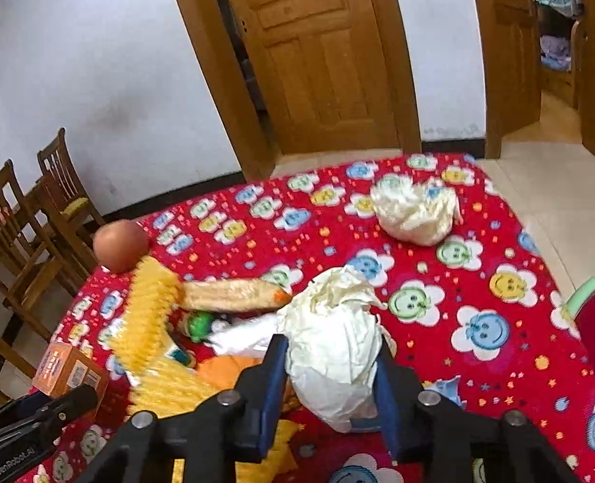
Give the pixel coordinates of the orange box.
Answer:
[68, 370]

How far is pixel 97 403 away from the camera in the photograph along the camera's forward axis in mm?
153

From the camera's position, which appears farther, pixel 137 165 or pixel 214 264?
pixel 137 165

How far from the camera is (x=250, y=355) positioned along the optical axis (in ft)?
0.540

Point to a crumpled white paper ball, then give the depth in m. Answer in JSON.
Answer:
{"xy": [336, 343], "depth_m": 0.100}

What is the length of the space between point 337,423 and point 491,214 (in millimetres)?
225

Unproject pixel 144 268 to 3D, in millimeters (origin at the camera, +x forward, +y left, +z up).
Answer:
(212, 122, -19)

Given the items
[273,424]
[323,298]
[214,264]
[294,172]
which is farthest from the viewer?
[294,172]

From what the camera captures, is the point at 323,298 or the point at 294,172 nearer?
the point at 323,298

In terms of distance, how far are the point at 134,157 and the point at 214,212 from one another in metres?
1.742

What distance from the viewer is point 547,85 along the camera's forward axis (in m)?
2.041

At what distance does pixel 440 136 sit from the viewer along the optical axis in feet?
4.256

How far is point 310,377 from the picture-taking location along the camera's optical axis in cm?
9.6

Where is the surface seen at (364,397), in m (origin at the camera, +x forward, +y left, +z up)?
(0.089, -0.022, -0.053)

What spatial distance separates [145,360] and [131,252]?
0.664 feet

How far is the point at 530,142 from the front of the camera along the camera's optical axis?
1.329m

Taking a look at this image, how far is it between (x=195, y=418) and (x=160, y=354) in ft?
0.469

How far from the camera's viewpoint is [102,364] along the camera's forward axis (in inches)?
8.90

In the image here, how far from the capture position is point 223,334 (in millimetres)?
172
